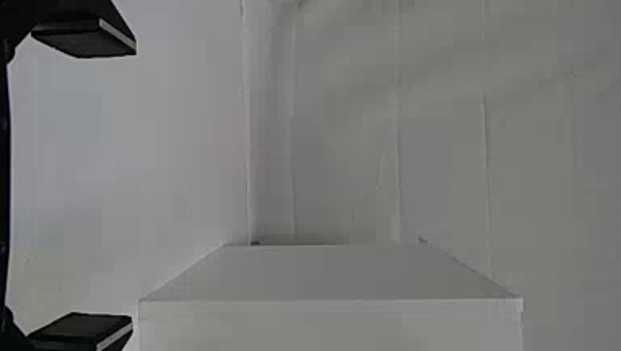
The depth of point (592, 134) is 93.2 centimeters.
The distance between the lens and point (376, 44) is 95.5 centimeters.
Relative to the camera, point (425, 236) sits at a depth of 93.3 centimeters.
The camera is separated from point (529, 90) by 93.9 centimeters.
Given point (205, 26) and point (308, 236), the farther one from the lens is point (308, 236).
